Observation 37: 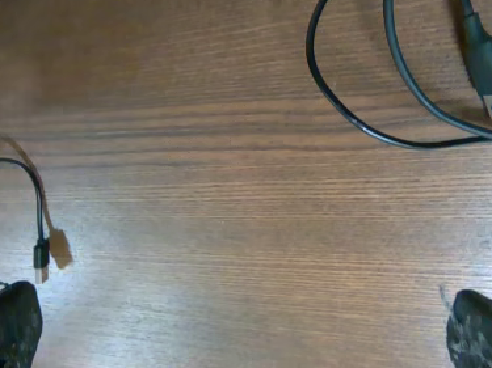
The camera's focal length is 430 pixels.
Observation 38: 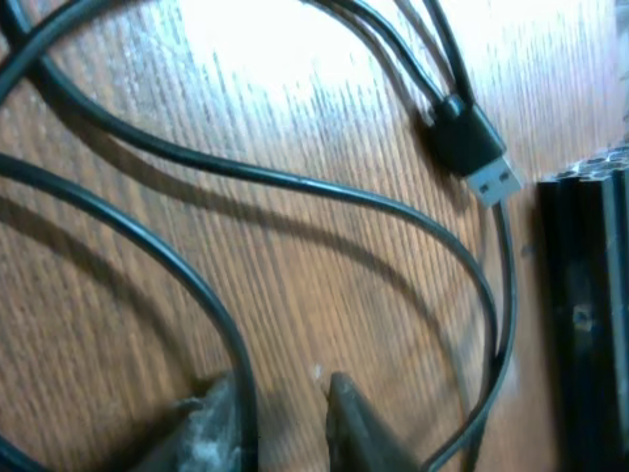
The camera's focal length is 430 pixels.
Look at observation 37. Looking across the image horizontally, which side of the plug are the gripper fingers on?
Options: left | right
left
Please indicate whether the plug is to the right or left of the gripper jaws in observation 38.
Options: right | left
right
